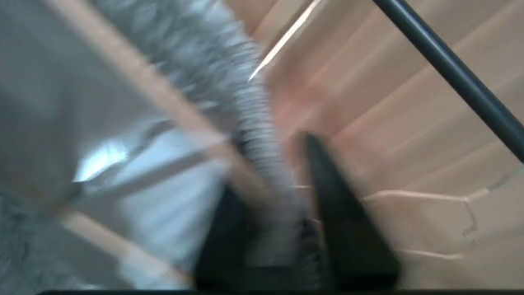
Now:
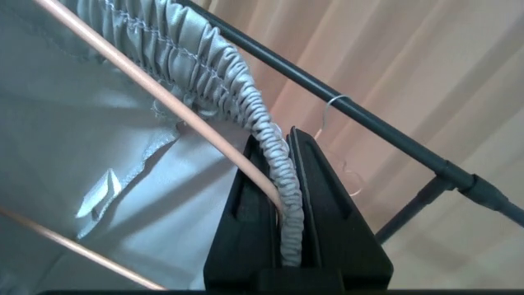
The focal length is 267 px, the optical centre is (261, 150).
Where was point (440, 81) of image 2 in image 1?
out of view
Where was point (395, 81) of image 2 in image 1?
out of view
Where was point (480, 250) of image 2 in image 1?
out of view
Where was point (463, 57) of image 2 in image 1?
out of view
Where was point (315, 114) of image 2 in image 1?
[420, 135]
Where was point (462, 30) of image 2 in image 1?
out of view
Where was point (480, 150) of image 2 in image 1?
out of view
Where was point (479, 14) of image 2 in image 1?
out of view
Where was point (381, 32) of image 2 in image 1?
out of view
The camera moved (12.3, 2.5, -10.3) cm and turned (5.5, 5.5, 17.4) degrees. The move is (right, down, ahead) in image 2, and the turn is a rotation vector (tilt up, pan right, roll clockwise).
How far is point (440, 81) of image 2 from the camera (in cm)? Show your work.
In image 1: out of view, so can't triangulate
Depth by eye ≈ 55.7 cm
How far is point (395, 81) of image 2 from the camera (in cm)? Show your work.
In image 1: out of view, so can't triangulate
Depth by eye ≈ 59.1 cm
